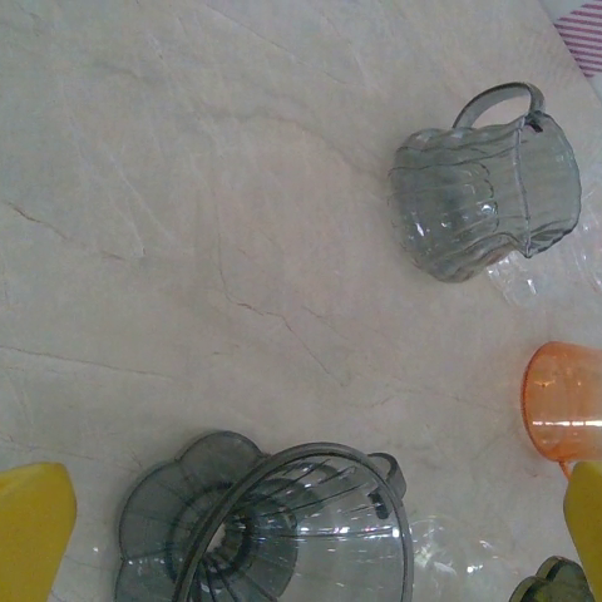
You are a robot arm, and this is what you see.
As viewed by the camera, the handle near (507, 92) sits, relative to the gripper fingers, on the right.
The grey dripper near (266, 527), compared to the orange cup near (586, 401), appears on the left side in the image.
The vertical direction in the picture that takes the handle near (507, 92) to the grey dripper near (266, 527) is down.
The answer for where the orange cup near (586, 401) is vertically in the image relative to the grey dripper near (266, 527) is up.
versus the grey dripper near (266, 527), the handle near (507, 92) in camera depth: farther
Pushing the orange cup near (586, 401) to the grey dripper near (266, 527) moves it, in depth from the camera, closer
